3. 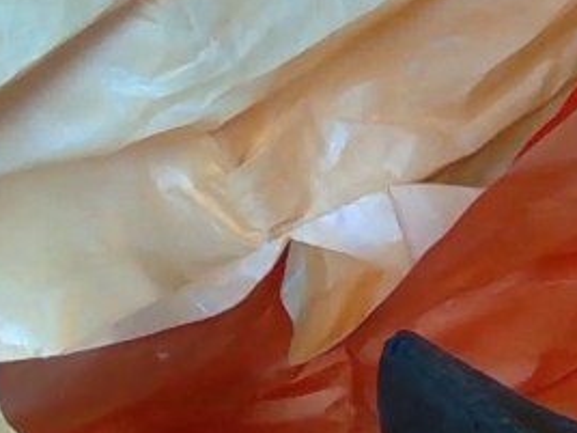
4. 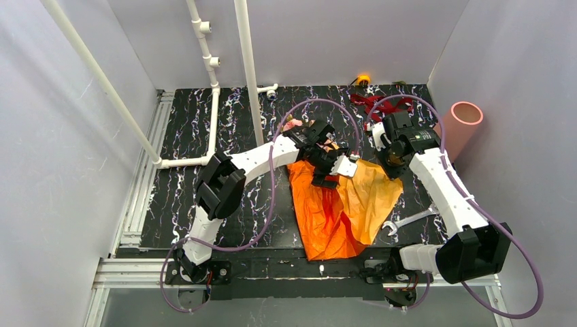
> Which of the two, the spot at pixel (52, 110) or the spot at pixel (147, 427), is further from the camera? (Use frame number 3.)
spot at pixel (147, 427)
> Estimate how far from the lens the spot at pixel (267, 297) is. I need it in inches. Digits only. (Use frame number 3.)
7.5
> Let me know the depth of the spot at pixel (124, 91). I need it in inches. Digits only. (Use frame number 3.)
6.1
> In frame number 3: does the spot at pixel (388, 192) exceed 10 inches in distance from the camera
Nope
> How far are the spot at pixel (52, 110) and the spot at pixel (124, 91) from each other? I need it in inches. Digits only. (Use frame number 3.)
0.5
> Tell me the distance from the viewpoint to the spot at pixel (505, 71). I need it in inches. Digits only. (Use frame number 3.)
7.8
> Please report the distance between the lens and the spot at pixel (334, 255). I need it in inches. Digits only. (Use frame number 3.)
7.6
